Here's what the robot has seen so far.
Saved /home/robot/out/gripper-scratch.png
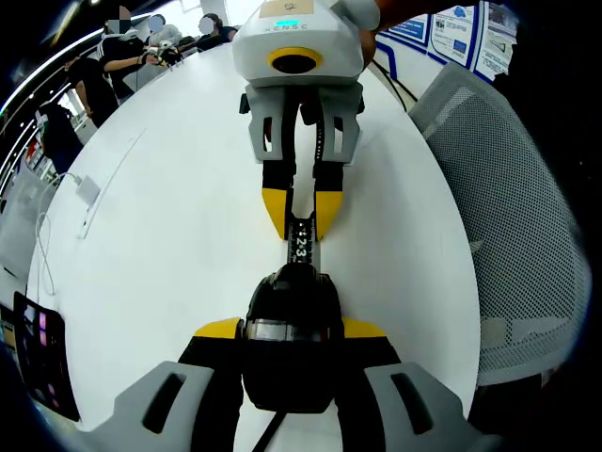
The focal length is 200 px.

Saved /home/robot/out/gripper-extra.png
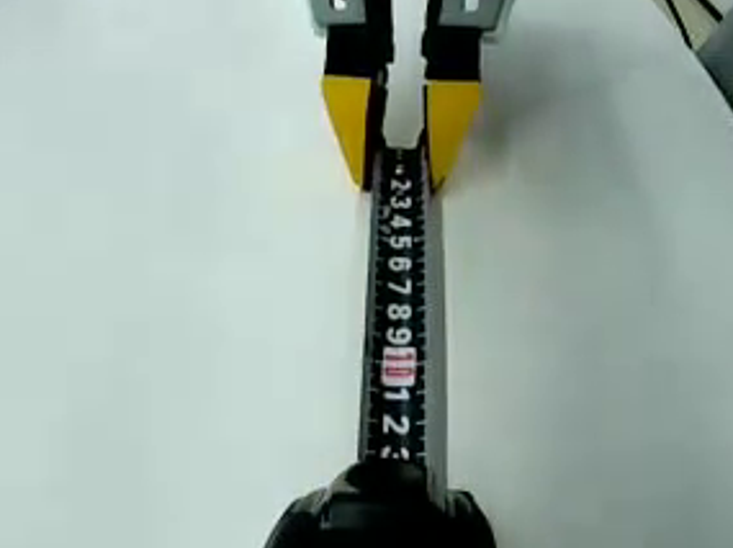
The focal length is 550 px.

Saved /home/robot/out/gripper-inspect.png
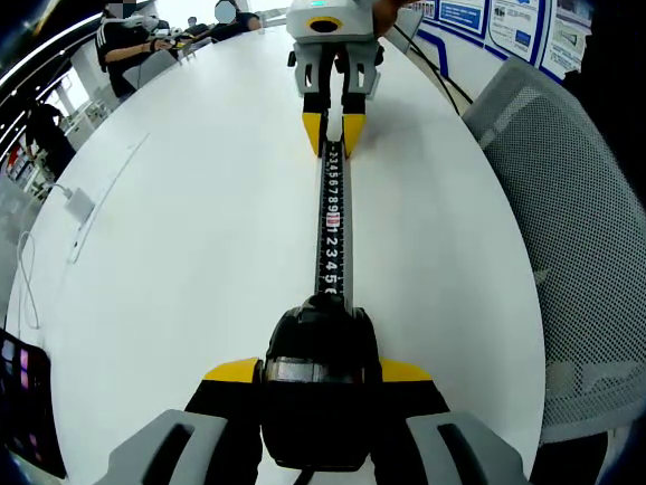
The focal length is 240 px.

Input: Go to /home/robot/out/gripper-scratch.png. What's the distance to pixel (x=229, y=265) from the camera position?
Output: 18.0 cm.
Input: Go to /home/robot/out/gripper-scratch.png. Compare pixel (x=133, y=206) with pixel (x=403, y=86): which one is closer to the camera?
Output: Pixel (x=133, y=206).
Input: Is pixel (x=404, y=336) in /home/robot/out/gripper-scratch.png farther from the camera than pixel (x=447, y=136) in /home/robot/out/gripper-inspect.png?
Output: No.
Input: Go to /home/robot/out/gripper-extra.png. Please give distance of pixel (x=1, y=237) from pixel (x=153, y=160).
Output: 9.9 cm.
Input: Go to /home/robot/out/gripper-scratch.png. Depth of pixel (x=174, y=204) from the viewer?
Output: 21.8 cm.
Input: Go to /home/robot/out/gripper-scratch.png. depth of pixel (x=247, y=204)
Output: 20.9 cm.
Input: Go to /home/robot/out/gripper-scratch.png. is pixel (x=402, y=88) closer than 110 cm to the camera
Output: No.
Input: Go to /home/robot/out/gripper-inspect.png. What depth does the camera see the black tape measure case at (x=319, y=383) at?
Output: 7.4 cm.
